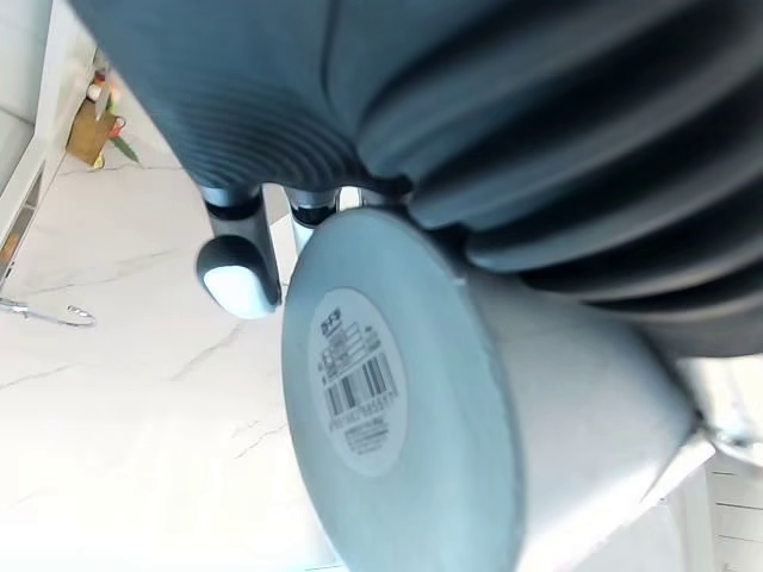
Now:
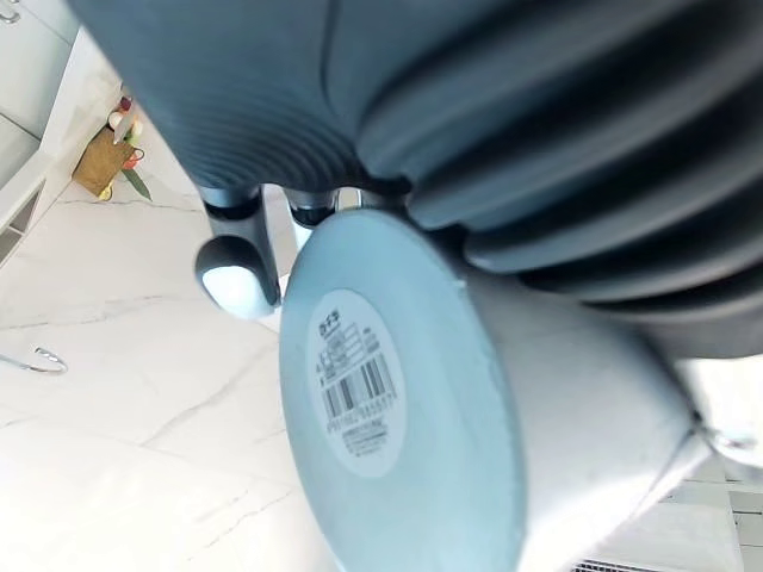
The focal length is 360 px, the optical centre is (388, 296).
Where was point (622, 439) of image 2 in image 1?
moved
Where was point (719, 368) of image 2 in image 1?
on the gripper
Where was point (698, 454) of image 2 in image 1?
on the gripper
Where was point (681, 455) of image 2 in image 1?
on the gripper
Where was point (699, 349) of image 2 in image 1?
on the gripper
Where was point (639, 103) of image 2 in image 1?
on the gripper
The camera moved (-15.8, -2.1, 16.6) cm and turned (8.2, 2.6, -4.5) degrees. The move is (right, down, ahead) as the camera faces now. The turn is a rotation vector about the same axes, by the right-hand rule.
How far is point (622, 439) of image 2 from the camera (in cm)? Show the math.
Match in image 1: it moved, so can't triangulate
Estimated depth ~ 6.4 cm
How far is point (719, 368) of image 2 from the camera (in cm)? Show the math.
Match in image 1: it moves with the camera, so can't triangulate
Estimated depth ~ 6.2 cm
